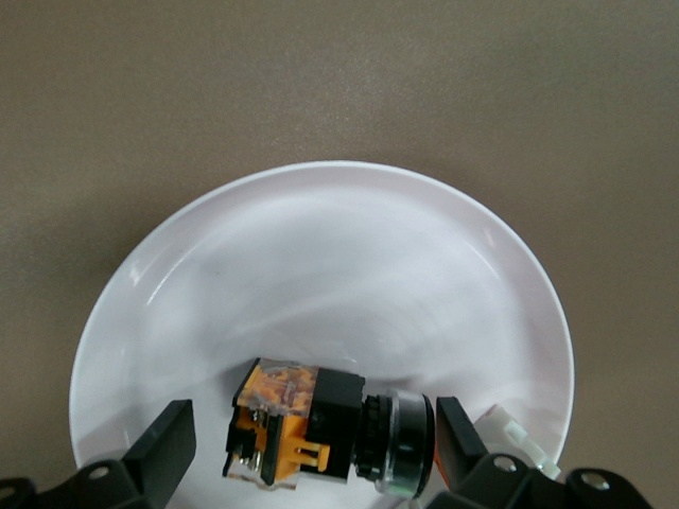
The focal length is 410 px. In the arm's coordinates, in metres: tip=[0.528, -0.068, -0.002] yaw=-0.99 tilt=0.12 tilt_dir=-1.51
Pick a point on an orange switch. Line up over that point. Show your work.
Orange switch: pixel (318, 429)
Going straight down, the gripper lands at: (314, 405)
Offset right in the image ~ 0.000 m
Offset up in the image ~ 0.009 m, ignoring height (the point only appears below the landing spot because of the viewpoint)
Image right, in the arm's axes = (cos(yaw), sin(yaw)) = (cos(-0.99), sin(-0.99)) = (0.549, -0.836)
Image up, in the arm's axes = (-sin(yaw), cos(yaw)) = (0.836, 0.549)
Move = offset right * image right + offset up * image up = 0.000 * (0.549, -0.836) + 0.009 * (0.836, 0.549) = (0.008, 0.005) m
Goal = tip + move = (0.528, -0.068) + (0.008, 0.005) = (0.536, -0.063) m
Length of the move = sqrt(0.008**2 + 0.005**2) = 0.009 m
Lined up before the move (within 0.02 m)? 0.009 < 0.02, so yes
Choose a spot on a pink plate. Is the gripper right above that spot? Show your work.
Pink plate: pixel (318, 266)
Going straight down, the gripper lands at: (314, 405)
Offset right in the image ~ 0.002 m
Offset up in the image ~ 0.056 m
Image right, in the arm's axes = (cos(yaw), sin(yaw)) = (cos(-0.99), sin(-0.99)) = (0.549, -0.836)
Image up, in the arm's axes = (-sin(yaw), cos(yaw)) = (0.836, 0.549)
Move = offset right * image right + offset up * image up = 0.002 * (0.549, -0.836) + 0.056 * (0.836, 0.549) = (0.048, 0.029) m
Goal = tip + move = (0.528, -0.068) + (0.048, 0.029) = (0.576, -0.039) m
Length of the move = sqrt(0.048**2 + 0.029**2) = 0.056 m
Lined up (within 0.02 m)? 0.056 >= 0.02, so no
